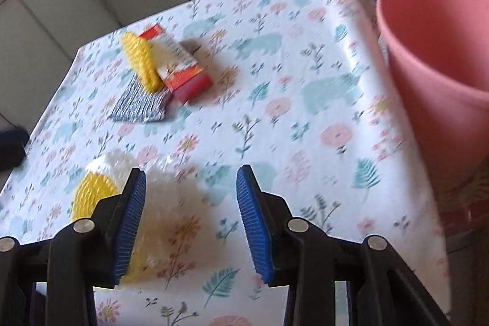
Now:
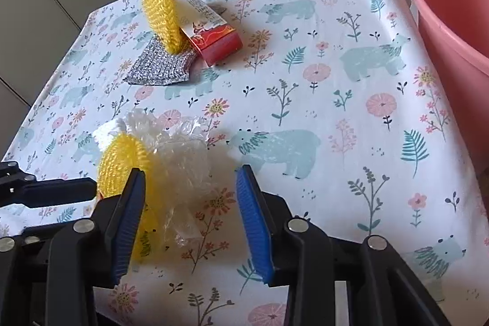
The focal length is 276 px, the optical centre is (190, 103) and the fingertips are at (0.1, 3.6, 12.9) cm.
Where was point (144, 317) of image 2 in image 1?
out of view
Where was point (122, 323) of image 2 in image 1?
out of view
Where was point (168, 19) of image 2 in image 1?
[145, 61]
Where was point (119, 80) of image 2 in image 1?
[105, 117]
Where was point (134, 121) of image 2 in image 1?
[113, 159]
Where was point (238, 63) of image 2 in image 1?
[208, 100]
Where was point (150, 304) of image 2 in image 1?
[129, 316]
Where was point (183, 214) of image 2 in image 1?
[153, 241]
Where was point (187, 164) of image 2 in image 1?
[157, 197]
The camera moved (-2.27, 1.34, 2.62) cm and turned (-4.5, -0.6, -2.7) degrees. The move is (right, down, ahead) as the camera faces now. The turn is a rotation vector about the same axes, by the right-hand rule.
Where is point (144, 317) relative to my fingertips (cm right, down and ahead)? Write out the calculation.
Same point in image 1: out of view, so can't triangulate
Depth: about 12.7 cm
Right of the camera: about -2.8 cm
Down from the camera: about 12.8 cm
Offset = (right, down, depth) - fingertips = (-2.8, 12.8, 12.7) - (0.1, 3.6, 12.9) = (-2.9, 9.2, -0.2) cm
Between the fingers? no
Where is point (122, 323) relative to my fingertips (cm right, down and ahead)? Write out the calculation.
Same point in image 1: out of view, so can't triangulate
Depth: about 12.8 cm
Right of the camera: about -4.3 cm
Down from the camera: about 13.9 cm
Offset = (right, down, depth) - fingertips = (-4.3, 13.9, 12.8) - (0.1, 3.6, 12.9) = (-4.4, 10.3, -0.1) cm
Between the fingers? no
